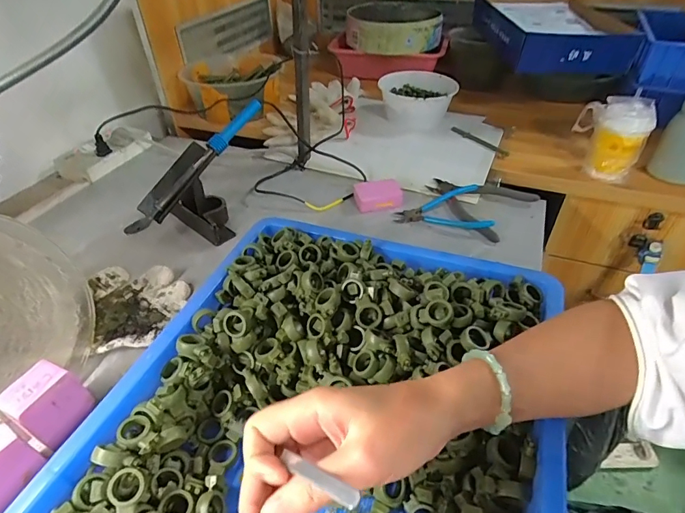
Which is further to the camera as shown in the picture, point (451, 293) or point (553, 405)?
point (451, 293)

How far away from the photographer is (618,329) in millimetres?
331

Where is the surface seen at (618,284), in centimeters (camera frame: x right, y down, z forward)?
(56.1, 5.6, 84.1)

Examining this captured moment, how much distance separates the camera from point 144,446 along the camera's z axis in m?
0.340

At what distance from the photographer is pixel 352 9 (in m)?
1.426

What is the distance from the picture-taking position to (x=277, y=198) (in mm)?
722

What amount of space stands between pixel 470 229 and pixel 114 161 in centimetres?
71.8

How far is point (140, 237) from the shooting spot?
659 mm

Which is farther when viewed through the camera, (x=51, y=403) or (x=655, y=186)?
(x=655, y=186)

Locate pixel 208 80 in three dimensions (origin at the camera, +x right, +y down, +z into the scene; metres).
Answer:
(-0.339, -0.447, 1.050)

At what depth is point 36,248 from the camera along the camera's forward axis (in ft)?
1.402

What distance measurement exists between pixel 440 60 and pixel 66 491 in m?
1.200

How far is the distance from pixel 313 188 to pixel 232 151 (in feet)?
0.674

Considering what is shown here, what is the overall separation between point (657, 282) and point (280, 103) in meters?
0.900

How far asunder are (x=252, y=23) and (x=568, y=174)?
3.186 ft

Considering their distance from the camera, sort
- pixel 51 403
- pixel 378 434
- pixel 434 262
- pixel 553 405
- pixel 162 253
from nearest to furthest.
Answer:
pixel 378 434 < pixel 553 405 < pixel 51 403 < pixel 434 262 < pixel 162 253

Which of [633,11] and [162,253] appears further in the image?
[633,11]

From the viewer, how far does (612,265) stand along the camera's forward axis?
2.709ft

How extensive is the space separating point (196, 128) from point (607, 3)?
107.7 centimetres

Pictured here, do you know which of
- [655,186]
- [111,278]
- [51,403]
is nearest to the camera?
[51,403]

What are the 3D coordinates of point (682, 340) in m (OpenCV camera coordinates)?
(0.226, 0.056, 0.276)

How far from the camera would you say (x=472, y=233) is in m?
0.644

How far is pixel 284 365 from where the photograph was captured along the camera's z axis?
407 mm
